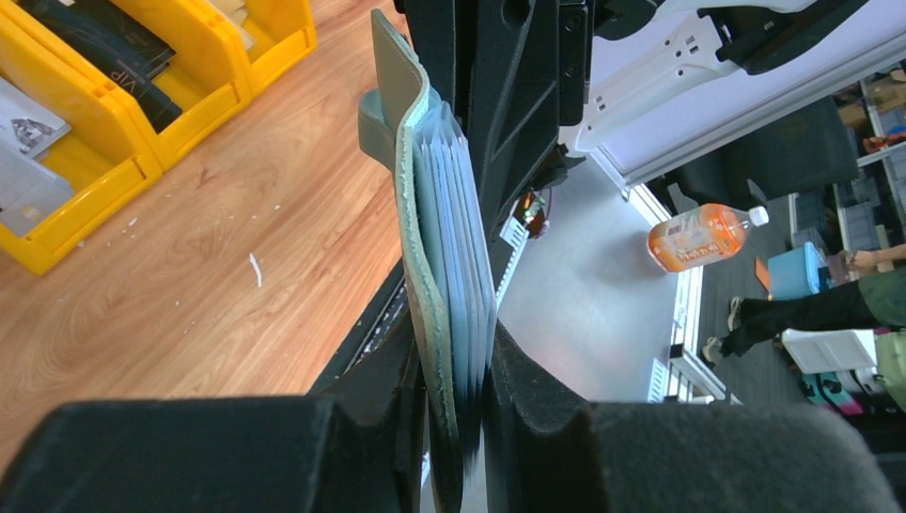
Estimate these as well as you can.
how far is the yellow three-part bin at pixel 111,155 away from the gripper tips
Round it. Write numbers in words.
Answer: Fifteen inches
